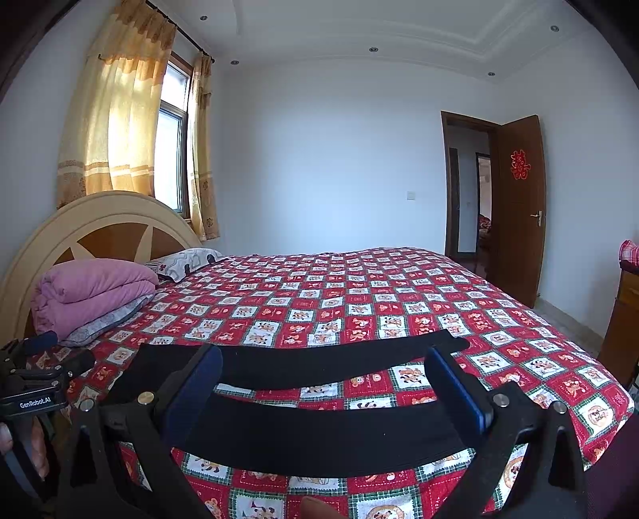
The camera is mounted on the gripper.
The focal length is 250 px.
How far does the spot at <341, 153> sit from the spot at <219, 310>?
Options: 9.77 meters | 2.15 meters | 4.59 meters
2.15 meters
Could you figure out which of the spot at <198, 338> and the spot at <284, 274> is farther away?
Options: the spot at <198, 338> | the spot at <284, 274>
the spot at <284, 274>
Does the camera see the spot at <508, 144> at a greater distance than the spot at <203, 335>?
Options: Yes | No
Yes
